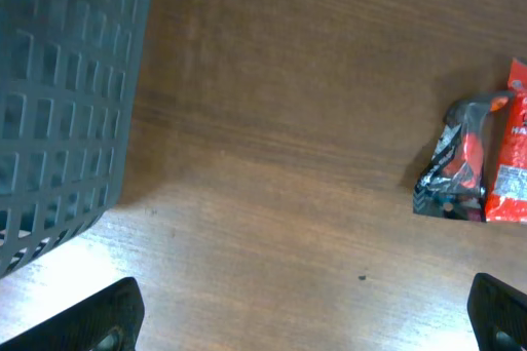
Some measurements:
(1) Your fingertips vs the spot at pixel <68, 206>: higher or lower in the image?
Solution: Lower.
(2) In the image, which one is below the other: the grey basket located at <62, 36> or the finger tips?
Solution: The finger tips.
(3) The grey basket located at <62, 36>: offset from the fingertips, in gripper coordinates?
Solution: Left: 16.7 cm; up: 5.9 cm; forward: 17.2 cm.
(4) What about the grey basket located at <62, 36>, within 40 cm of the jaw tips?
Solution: Yep.
